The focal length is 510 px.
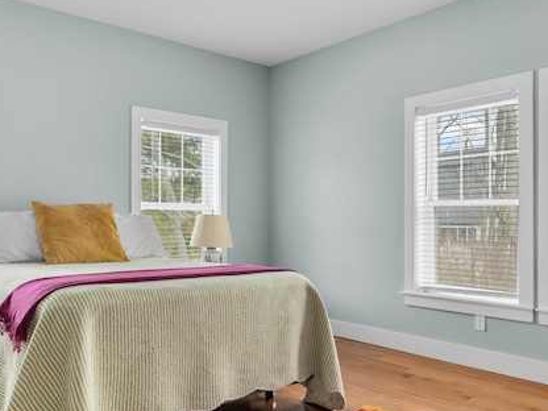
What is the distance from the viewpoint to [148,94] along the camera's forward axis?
176 inches

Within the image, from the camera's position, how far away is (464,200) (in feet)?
13.2

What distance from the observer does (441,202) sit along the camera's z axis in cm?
415

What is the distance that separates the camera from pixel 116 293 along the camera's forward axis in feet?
6.73

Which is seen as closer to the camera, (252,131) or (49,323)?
(49,323)

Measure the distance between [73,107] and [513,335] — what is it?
3.67m

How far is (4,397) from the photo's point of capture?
6.78 feet

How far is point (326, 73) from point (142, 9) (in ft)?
6.00

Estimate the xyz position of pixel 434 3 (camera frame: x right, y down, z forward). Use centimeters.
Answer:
(120, -153, 408)

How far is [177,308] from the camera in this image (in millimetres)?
2220

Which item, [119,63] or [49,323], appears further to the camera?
[119,63]

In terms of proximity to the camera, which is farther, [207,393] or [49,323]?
[207,393]

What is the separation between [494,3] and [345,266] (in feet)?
7.77

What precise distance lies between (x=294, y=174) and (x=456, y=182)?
166 centimetres

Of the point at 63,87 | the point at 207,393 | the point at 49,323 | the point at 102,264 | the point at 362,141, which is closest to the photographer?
the point at 49,323

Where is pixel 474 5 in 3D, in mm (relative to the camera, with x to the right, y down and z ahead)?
(1457, -1458, 3962)

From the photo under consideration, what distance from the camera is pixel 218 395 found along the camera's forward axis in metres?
2.35

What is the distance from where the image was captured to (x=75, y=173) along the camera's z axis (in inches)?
157

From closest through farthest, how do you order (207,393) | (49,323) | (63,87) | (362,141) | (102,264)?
(49,323) < (207,393) < (102,264) < (63,87) < (362,141)

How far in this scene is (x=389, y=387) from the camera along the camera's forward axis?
3.28 m

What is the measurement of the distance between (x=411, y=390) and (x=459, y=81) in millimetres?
2297

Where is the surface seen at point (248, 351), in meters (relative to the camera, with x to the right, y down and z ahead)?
(-0.13, 0.72, 2.51)

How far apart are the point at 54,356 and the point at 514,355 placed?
10.2 ft
